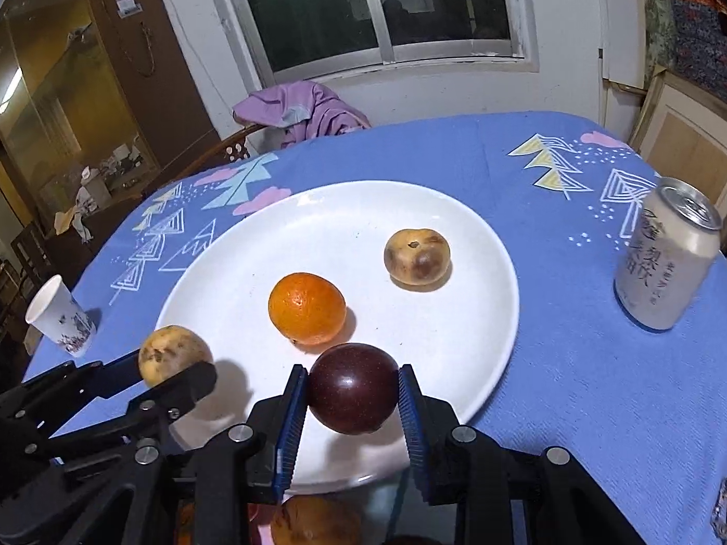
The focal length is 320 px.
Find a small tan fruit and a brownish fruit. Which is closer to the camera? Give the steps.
Small tan fruit: pixel (170, 350), depth ~ 15.0 cm
Brownish fruit: pixel (353, 380), depth ~ 11.0 cm
Comparison: 11.0 < 15.0
Closer to the camera: brownish fruit
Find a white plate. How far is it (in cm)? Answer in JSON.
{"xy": [454, 331], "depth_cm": 18.8}
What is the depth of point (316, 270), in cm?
25.9
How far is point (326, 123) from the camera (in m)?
0.840
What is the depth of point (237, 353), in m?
0.219
